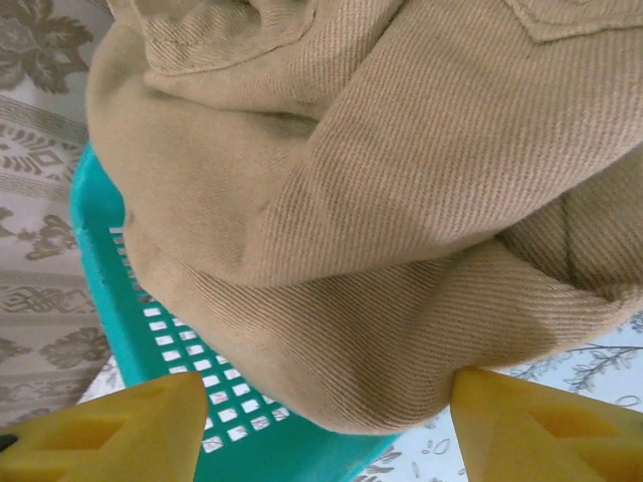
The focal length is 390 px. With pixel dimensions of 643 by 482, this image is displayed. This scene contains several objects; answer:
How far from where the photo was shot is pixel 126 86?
166 millimetres

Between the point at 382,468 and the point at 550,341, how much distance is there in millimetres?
184

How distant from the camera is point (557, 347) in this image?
0.249 feet

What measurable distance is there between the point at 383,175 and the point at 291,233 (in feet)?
0.076

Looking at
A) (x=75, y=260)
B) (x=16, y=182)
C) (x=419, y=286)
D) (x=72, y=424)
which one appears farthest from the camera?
(x=75, y=260)

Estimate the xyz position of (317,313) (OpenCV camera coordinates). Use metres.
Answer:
(-0.001, 0.016, 0.089)

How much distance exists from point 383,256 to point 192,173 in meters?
0.076

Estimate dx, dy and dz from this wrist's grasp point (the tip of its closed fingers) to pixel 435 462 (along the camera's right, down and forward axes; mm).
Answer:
(57, 81, 112)

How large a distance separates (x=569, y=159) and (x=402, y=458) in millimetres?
202

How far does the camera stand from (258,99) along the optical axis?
10.9cm

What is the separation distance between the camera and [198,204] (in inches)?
4.83

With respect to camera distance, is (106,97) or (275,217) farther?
(106,97)

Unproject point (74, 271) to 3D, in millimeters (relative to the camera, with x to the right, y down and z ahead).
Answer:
(-220, 27, 342)

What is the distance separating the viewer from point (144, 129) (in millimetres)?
145

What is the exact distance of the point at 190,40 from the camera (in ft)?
0.420

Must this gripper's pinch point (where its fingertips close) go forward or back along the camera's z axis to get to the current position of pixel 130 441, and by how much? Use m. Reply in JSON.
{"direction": "back", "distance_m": 0.031}

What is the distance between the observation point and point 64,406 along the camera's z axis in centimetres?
46.0

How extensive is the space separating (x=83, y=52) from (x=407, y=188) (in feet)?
0.837

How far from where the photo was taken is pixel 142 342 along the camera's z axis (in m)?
0.204

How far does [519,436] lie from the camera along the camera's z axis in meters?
0.063

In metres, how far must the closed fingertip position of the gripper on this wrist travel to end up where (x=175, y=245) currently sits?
0.069

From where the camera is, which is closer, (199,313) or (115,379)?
(199,313)

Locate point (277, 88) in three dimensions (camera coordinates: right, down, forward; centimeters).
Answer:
(-1.2, -4.0, 10.3)

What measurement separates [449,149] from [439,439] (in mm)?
185

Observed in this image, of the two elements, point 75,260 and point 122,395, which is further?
point 75,260

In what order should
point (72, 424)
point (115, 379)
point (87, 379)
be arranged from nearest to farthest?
point (72, 424)
point (115, 379)
point (87, 379)

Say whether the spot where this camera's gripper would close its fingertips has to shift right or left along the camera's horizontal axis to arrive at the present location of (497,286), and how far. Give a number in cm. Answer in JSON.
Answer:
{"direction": "right", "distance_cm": 3.4}
